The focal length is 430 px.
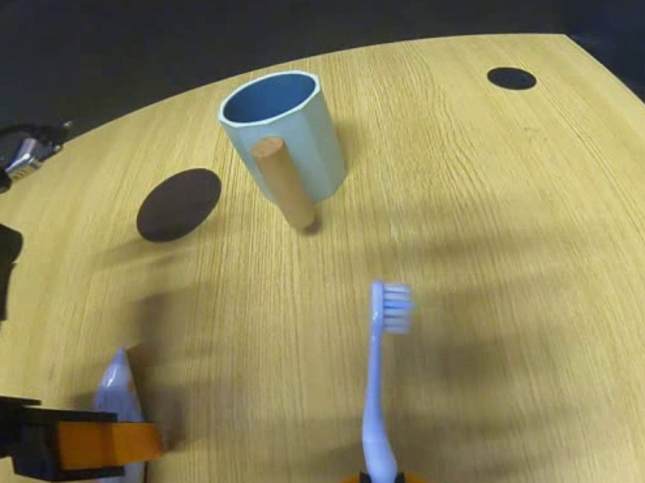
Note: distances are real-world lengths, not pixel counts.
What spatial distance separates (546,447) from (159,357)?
0.258 m

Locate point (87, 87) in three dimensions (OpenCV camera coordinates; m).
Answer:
(-0.343, -0.265, 0.502)

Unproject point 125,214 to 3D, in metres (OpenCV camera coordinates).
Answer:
(-0.195, -0.037, 0.383)

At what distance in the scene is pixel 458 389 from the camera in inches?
8.25

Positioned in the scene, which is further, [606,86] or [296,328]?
[606,86]

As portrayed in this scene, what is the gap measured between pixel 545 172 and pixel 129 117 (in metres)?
0.530

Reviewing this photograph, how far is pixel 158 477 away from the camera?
216 mm

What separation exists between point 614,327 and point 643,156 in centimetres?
19.7

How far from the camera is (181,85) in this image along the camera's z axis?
525 millimetres

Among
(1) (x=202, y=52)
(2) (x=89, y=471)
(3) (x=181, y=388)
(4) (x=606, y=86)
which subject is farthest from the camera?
(1) (x=202, y=52)

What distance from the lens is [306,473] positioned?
200mm

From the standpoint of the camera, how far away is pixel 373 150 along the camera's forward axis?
1.148 feet

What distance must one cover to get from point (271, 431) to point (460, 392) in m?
0.113

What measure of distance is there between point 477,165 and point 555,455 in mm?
243

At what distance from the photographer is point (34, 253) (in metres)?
0.398

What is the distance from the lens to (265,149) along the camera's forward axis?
9.48 inches

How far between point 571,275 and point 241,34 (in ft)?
1.610

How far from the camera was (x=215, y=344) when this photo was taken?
0.267 meters

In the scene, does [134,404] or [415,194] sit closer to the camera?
[134,404]

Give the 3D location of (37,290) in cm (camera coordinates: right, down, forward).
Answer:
(-29.6, 4.2, 35.6)

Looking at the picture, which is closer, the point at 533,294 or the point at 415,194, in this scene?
the point at 533,294

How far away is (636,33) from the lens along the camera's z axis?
409mm

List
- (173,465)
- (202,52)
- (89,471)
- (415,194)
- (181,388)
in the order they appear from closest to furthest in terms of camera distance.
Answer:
1. (89,471)
2. (173,465)
3. (181,388)
4. (415,194)
5. (202,52)
